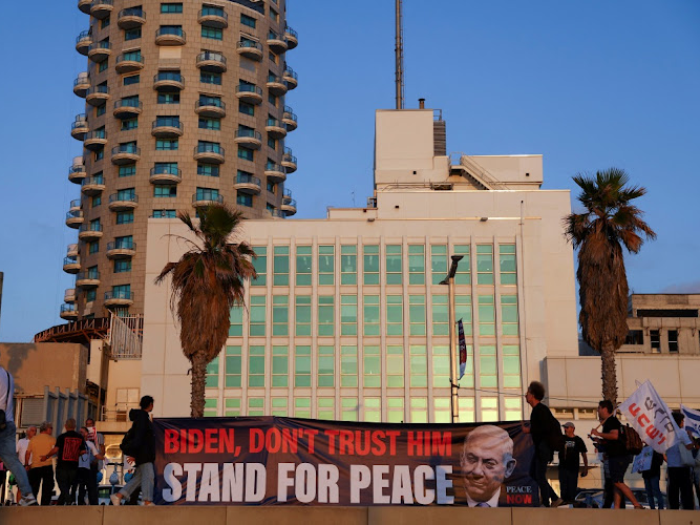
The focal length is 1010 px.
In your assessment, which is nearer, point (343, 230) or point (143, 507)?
point (143, 507)

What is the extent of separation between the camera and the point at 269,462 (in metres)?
18.4

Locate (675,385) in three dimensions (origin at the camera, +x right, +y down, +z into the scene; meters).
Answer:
(18.82, 7.13, 58.65)

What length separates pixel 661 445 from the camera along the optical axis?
1817 centimetres

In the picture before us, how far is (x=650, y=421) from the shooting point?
18420mm

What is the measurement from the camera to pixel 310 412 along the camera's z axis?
59.5 m

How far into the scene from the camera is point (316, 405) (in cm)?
5973

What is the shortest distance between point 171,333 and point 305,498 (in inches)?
1751

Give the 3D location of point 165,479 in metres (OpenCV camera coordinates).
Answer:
(-3.37, 3.96, 18.42)

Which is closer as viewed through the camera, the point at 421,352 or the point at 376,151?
the point at 421,352

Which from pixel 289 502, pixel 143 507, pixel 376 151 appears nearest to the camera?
pixel 143 507

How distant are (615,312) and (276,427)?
87.3ft

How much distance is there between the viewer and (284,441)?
18582 millimetres

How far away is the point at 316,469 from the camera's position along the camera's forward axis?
18.2 m

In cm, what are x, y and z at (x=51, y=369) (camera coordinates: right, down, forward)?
(-1740, 622, 5878)

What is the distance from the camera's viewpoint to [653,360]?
194 feet

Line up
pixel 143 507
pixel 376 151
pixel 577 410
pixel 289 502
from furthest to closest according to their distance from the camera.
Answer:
pixel 376 151, pixel 577 410, pixel 289 502, pixel 143 507

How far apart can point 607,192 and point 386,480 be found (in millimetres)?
28119

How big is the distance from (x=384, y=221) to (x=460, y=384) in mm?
11384

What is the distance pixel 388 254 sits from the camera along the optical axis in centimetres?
6278

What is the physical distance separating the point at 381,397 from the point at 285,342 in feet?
21.6

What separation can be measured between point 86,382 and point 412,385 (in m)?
20.3

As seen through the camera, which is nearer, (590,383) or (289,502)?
(289,502)
